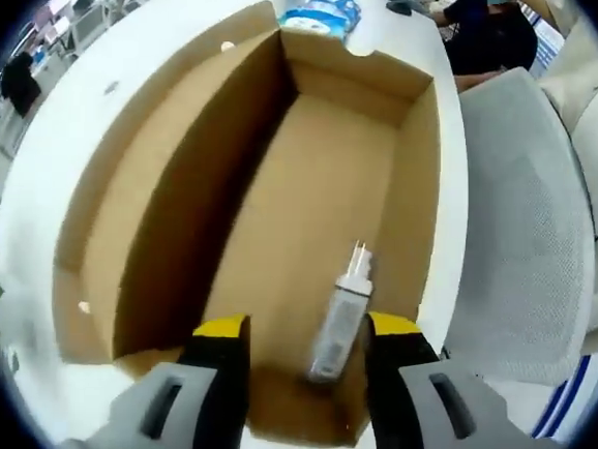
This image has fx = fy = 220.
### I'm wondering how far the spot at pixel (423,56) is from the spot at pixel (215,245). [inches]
19.1 in

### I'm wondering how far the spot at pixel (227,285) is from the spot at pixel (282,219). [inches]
2.9 in

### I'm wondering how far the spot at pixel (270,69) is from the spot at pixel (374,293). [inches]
8.4 in

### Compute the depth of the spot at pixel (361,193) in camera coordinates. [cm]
20.0 cm

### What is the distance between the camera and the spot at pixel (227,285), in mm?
173 mm

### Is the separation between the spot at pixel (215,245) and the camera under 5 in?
nope

